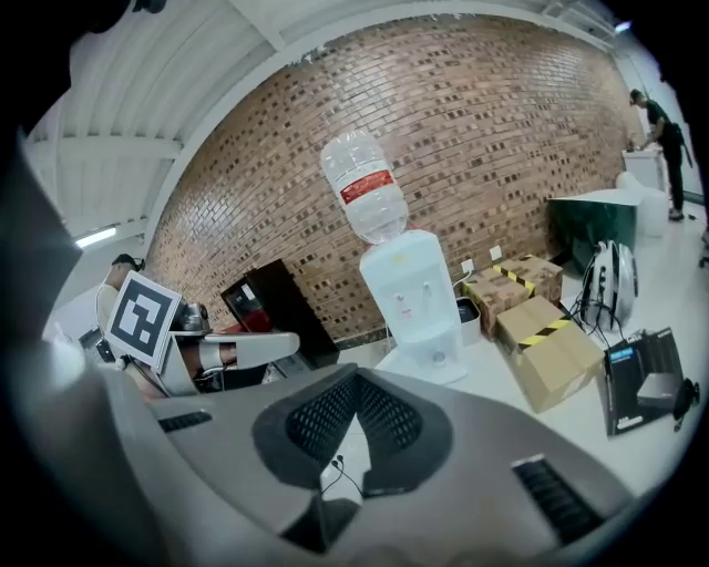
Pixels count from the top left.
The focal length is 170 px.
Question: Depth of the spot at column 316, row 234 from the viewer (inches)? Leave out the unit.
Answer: 44.8

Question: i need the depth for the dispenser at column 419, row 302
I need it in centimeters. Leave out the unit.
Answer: 61.9

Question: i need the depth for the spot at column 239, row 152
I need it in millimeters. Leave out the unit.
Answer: 939

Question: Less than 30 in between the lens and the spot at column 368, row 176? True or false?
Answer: true

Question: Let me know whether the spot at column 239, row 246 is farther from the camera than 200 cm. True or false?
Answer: false

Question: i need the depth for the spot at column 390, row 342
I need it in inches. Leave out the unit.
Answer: 50.9

